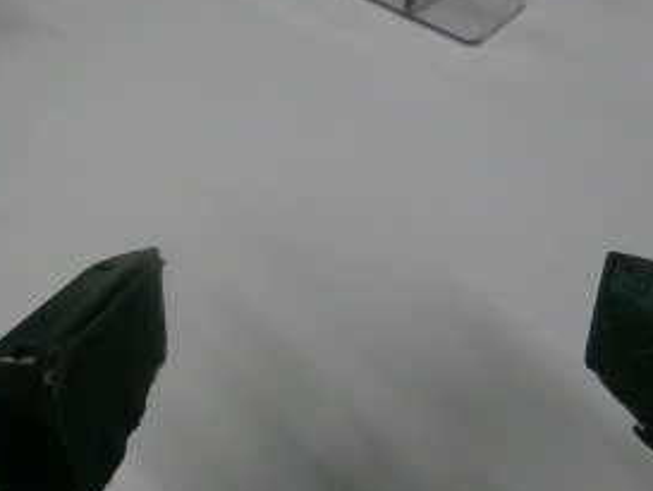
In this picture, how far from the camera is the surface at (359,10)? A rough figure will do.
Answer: 0.30 m
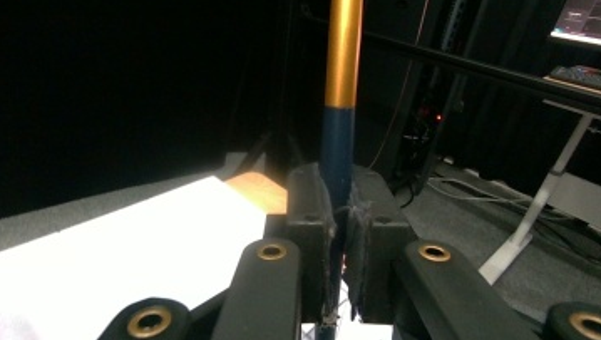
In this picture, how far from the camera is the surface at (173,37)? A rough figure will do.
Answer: 1.23 m
